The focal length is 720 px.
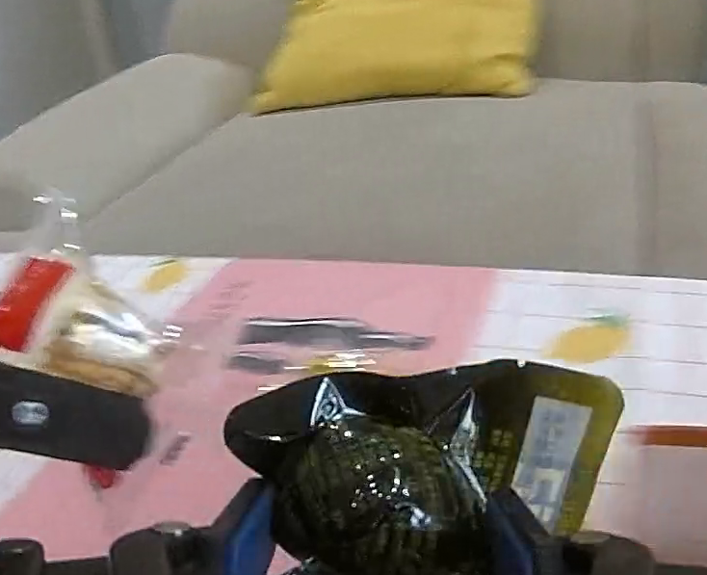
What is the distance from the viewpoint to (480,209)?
0.76 m

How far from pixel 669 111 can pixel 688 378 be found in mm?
599

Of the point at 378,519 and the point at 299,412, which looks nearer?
the point at 378,519

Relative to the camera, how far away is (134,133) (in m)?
1.12

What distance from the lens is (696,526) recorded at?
308mm

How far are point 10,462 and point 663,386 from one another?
504 mm

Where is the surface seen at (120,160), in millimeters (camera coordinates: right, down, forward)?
(-361, -200, 1069)

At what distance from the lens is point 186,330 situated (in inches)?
25.40

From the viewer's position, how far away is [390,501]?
0.410 feet

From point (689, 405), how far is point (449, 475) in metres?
0.39

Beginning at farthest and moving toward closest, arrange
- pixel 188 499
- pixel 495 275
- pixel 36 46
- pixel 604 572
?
pixel 36 46 → pixel 495 275 → pixel 188 499 → pixel 604 572

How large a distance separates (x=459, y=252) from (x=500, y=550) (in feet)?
1.96

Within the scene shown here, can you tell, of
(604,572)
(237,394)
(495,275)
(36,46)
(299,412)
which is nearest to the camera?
(604,572)

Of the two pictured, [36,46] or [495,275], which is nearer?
[495,275]

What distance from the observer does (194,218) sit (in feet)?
2.85

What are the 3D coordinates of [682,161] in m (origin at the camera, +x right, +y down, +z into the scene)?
(0.393, -0.157, 0.796)

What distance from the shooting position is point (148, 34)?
5.699 ft

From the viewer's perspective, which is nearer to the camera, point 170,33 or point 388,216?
point 388,216

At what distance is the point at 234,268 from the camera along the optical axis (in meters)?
0.74

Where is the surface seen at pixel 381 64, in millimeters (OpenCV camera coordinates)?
(41, -343, 1070)

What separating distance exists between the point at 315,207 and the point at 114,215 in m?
0.31

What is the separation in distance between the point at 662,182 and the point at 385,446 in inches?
29.14

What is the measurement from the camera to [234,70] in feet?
4.55
